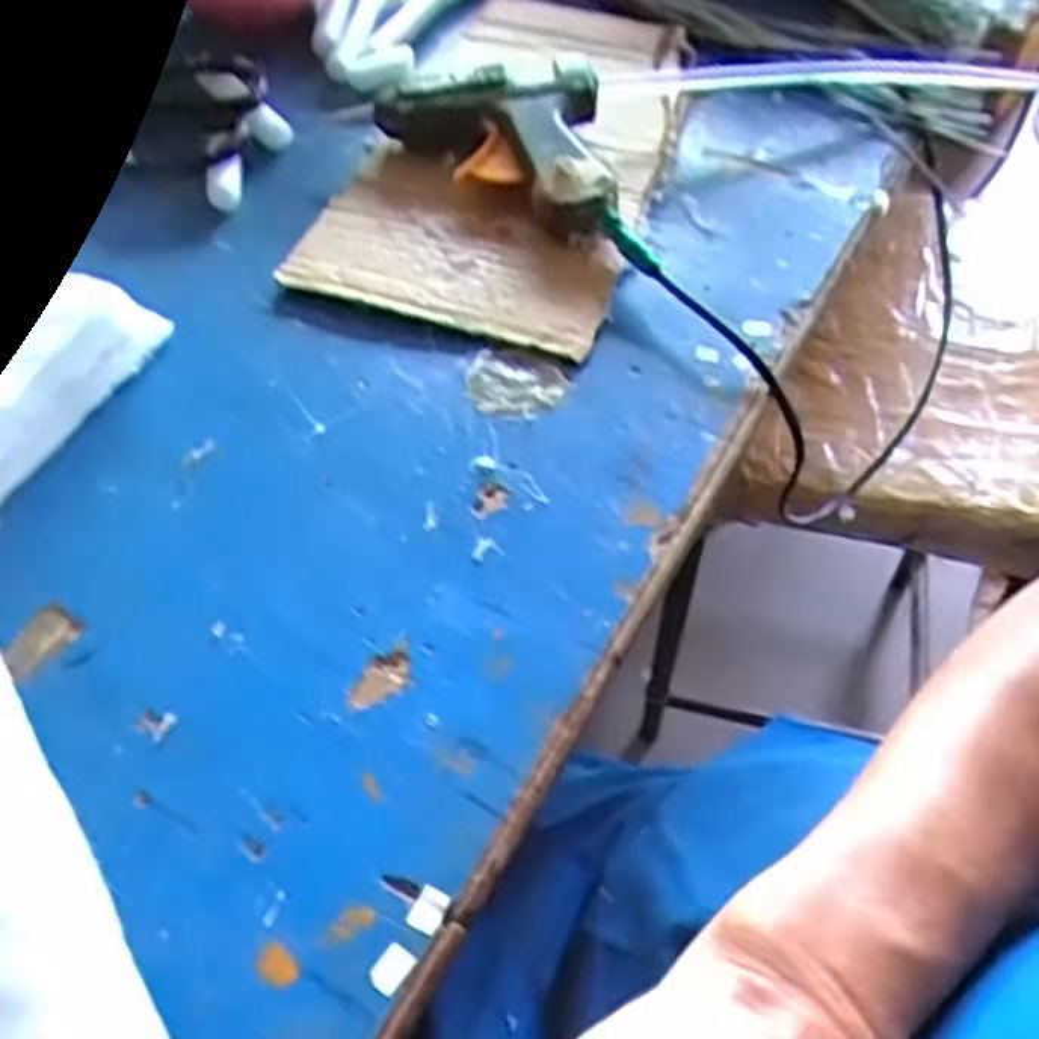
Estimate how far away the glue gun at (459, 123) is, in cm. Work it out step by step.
Edge pixels: (374, 115), (595, 115)
Physical size ~ 10.7 cm
Size in pixels = 595 - 374 = 221 px
Focal length ~ 1010 px
Depth = focal length * physical size / size in pixels = 1010 * 10.7 / 221 = 48.9 cm
